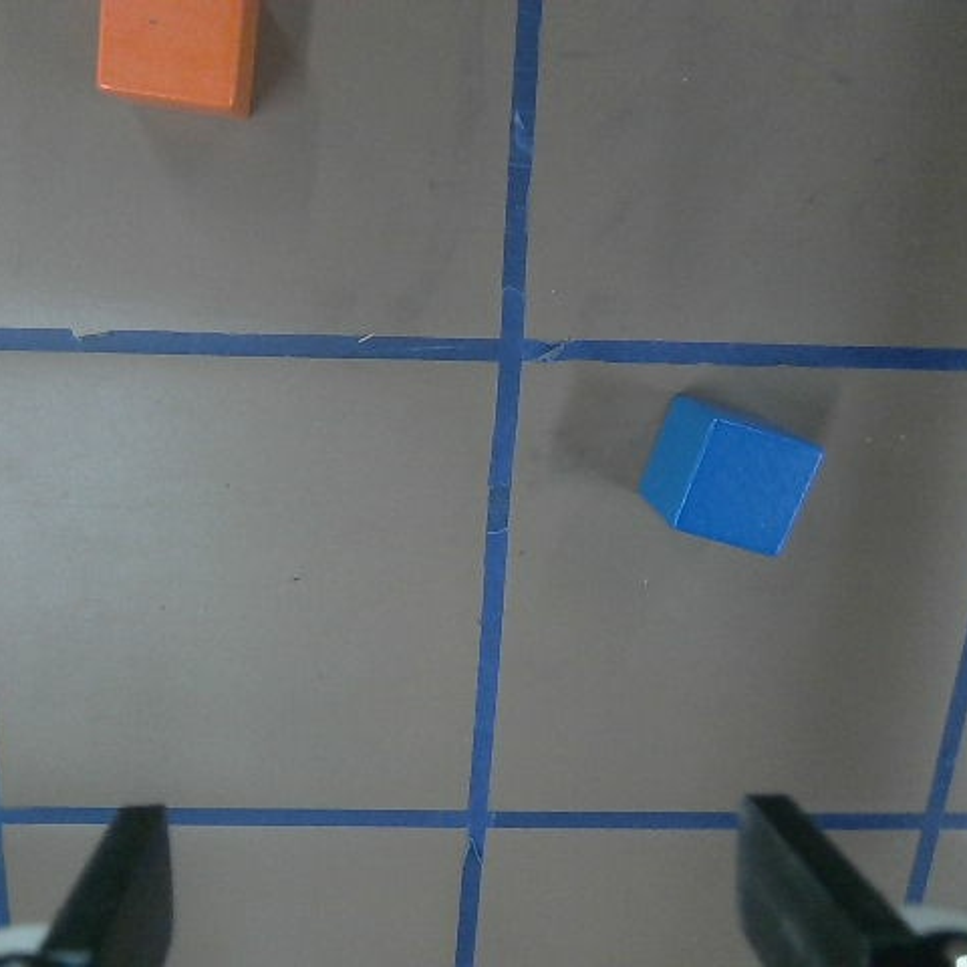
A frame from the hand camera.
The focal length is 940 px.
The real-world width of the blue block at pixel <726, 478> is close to 6.4 cm.
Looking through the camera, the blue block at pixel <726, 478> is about 37.5 cm away.
